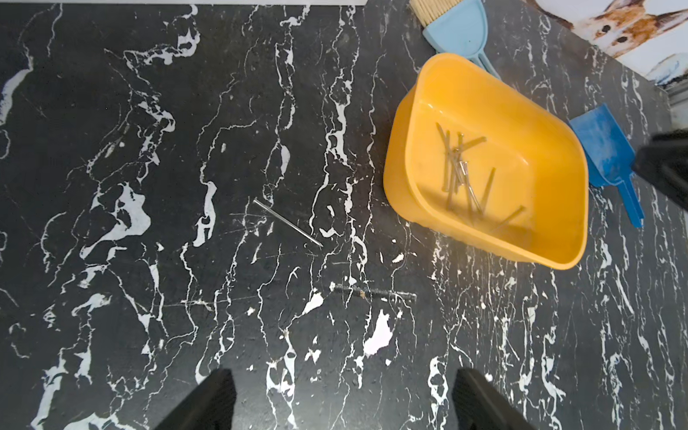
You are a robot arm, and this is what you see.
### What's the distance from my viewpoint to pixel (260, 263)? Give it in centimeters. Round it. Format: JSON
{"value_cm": 25}

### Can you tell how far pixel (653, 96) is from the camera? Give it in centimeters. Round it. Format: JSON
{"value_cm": 58}

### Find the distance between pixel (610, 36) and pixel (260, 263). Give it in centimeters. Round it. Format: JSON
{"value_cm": 71}

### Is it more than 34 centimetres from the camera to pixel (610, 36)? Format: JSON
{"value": true}

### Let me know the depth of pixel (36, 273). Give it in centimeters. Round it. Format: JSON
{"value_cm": 20}

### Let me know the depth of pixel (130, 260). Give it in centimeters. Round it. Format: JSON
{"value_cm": 22}

